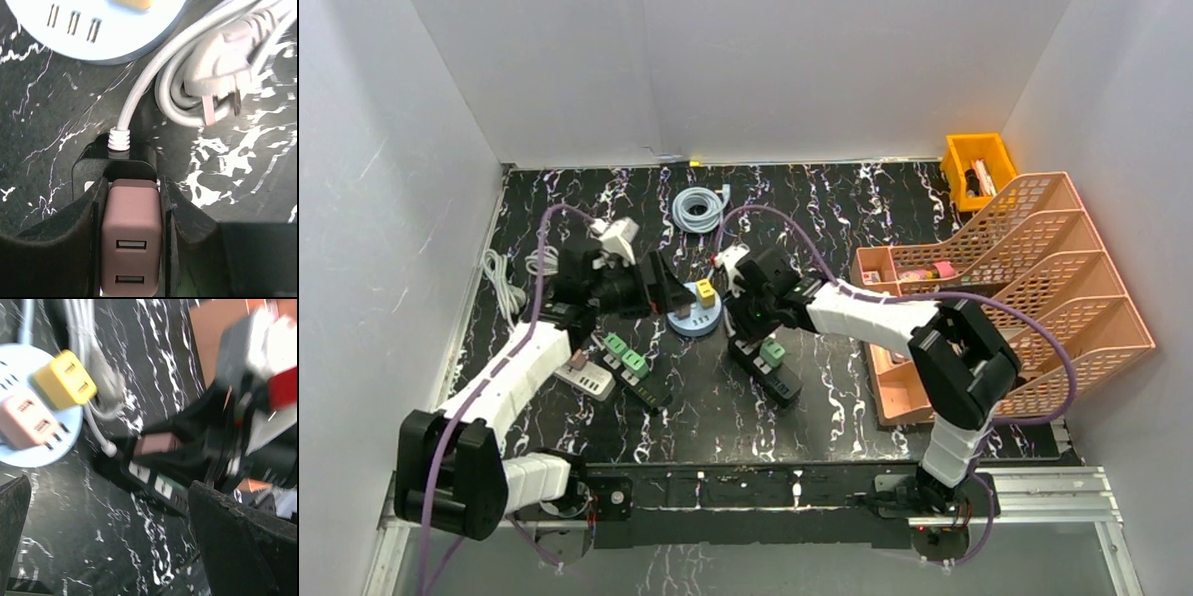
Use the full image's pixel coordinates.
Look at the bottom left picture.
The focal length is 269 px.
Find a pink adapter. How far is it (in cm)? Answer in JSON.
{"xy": [27, 420], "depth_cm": 19.0}
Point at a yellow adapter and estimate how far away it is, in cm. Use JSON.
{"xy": [64, 379], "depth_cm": 20.7}
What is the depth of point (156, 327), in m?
0.382
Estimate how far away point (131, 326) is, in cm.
35.2
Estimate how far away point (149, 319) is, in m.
0.372
